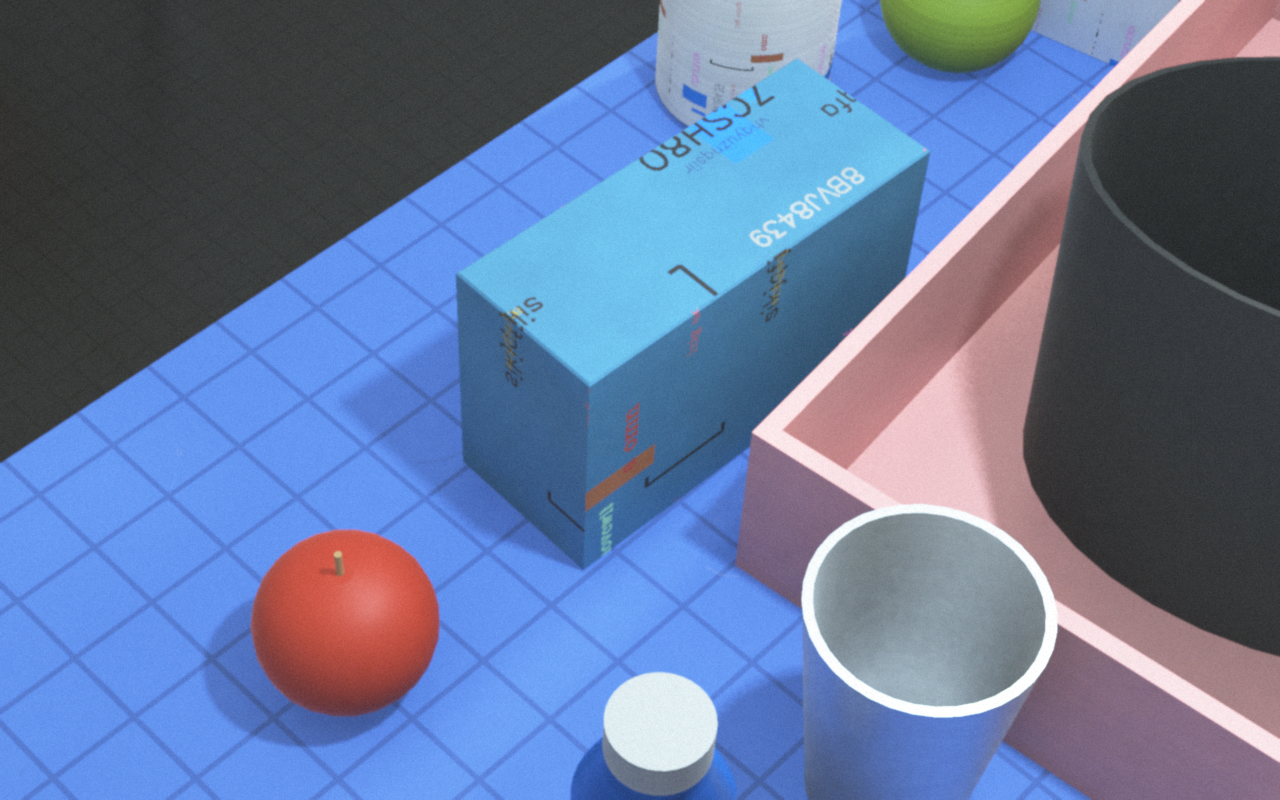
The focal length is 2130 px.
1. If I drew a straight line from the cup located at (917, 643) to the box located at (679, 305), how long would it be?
Just about 13.3 centimetres.
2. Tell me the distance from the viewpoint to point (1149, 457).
Its depth is about 65.4 centimetres.
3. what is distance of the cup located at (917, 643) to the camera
About 68.3 centimetres from the camera.
